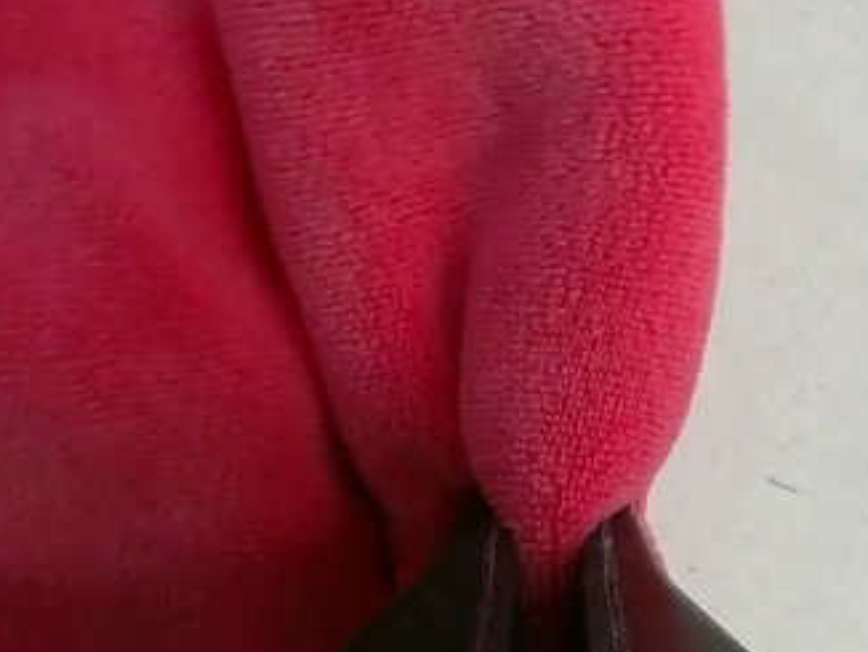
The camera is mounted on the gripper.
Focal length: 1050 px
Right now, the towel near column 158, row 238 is 6 centimeters from the gripper tips.
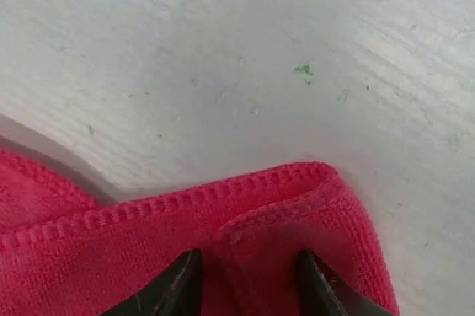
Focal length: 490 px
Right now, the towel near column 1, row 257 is 7 centimeters from the gripper tips.
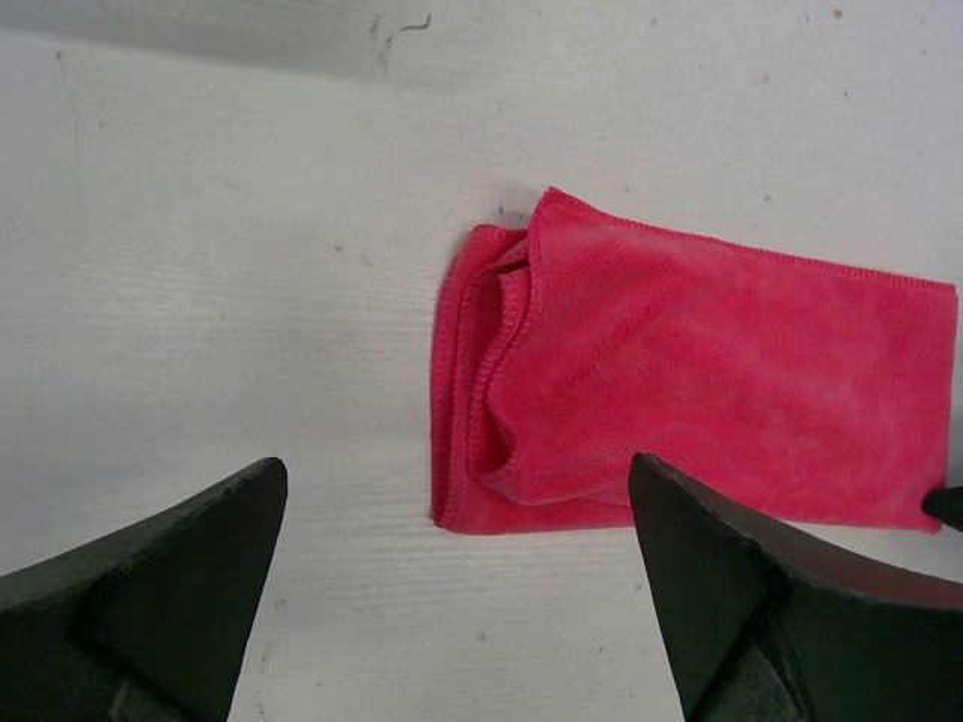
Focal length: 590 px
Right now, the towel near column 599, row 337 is 15 centimeters from the gripper tips.
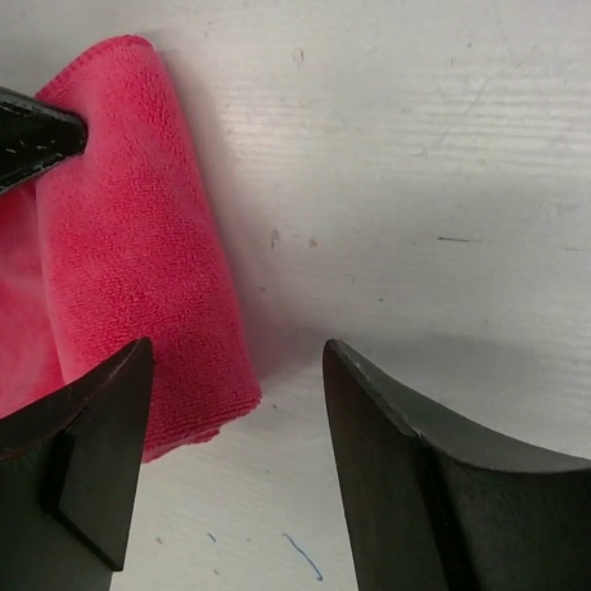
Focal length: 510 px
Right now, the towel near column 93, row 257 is 7 centimeters from the gripper tips.
